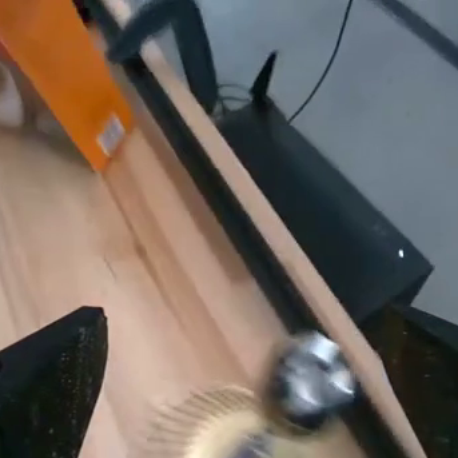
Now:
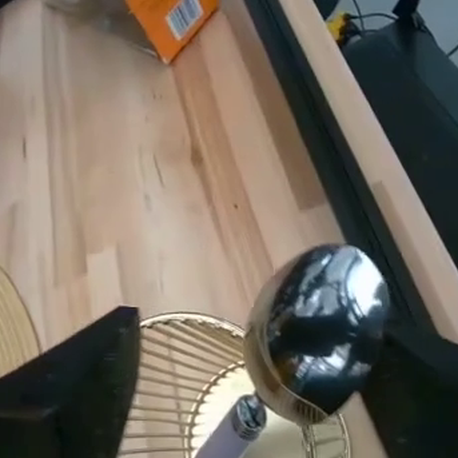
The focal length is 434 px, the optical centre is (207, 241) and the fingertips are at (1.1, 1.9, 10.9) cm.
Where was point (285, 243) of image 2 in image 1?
[232, 322]
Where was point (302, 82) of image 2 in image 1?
[214, 183]
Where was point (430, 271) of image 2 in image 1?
[331, 318]
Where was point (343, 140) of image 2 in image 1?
[255, 228]
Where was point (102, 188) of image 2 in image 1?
[57, 288]
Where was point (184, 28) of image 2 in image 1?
[112, 146]
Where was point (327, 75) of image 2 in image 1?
[232, 178]
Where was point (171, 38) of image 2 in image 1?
[102, 154]
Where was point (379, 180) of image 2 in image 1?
[285, 256]
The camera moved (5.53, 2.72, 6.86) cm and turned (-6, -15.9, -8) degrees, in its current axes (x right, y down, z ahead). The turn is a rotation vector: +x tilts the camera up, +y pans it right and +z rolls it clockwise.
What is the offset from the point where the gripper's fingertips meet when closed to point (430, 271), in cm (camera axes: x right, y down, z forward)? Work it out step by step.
Match in image 1: (331, 318)
Lens distortion: small
With the camera's turn undone = (331, 318) rotated by (6, 15.9, 8) degrees = (462, 306)
Shift in y = 306 - 271 = 35 px
Pixels from centre = 306 - 241 = 65 px
Depth = (focal length * move down - pixels from centre * move ahead) / shift = (434 * 2.72 - 65 * 6.86) / 35 = (1180.48 - 445.9) / 35 = 734.58 / 35 = 21.0 cm
Right of the camera = (x - centre x) * depth / focal length = (430 - 207) * 21.0 / 434 = 10.8 cm
Down from the camera = (y - centre y) * depth / focal length = (271 - 241) * 21.0 / 434 = 1.5 cm
Offset = (right, down, depth) - fingertips = (10.8, 1.5, 21.0) - (1.1, 1.9, 10.9) = (9.7, -0.4, 10.1) cm
Would the fingertips close on that exact spot? no
